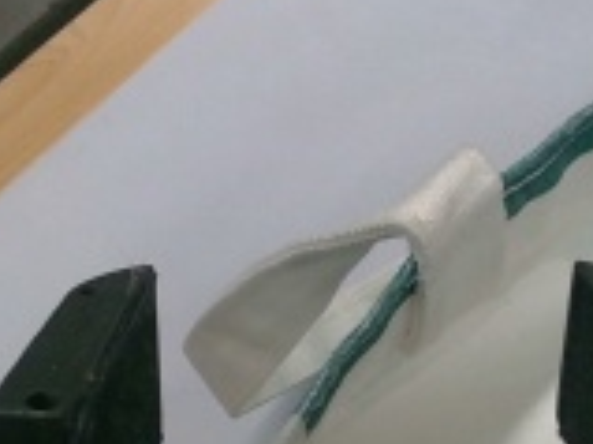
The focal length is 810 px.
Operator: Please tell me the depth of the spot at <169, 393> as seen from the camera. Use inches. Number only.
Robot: 12.9
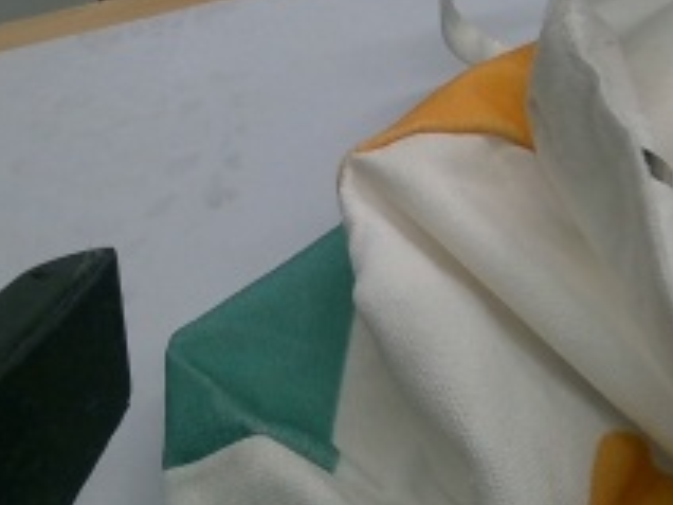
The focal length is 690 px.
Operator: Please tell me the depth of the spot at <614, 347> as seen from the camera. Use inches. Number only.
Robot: 5.3
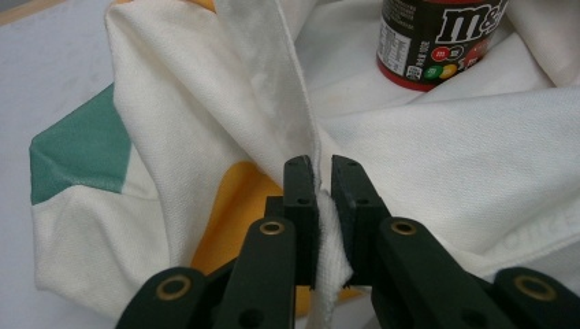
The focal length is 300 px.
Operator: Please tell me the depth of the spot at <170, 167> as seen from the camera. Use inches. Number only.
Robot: 4.3
